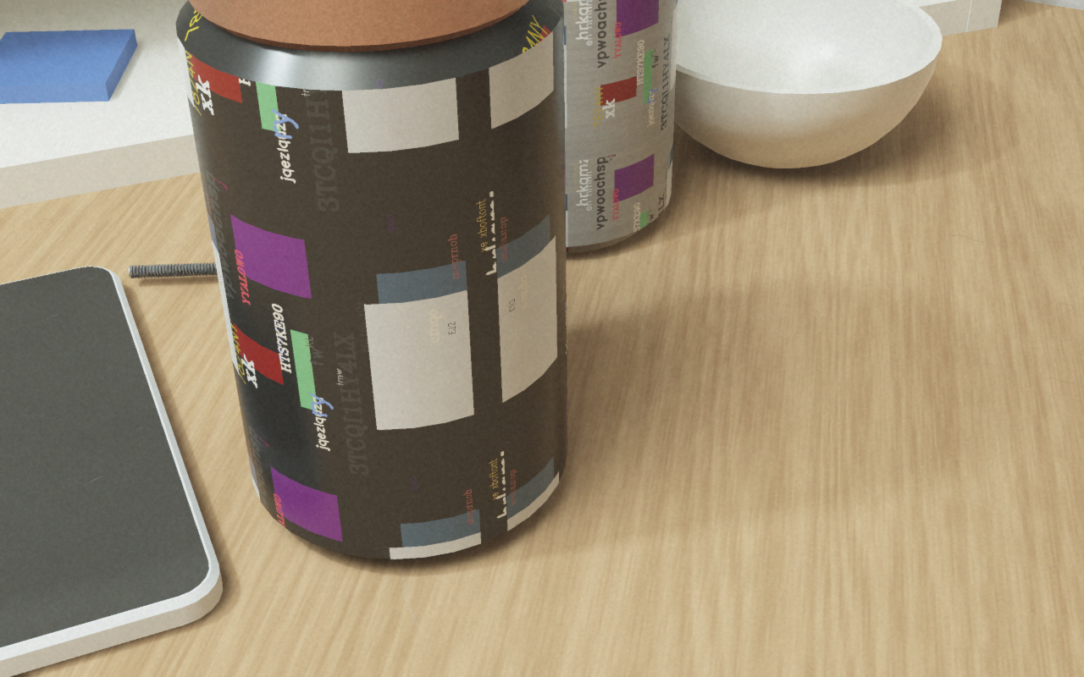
How far back from the lens is the bowl @ (799, 62), in centimetres? -> Roughly 51.1 cm
How far back from the lens is the tile @ (63, 65), in centimetres? -> Roughly 50.0 cm
How far back from the lens is pixel (42, 462), in centimetres? -> Roughly 34.3 cm
How far back from the lens is pixel (74, 360), in centimetres? -> Roughly 37.7 cm
How far back from the lens is pixel (478, 294), in centimetres? -> Roughly 28.5 cm
How far back from the lens is pixel (82, 0), in centimetres? -> Roughly 56.7 cm
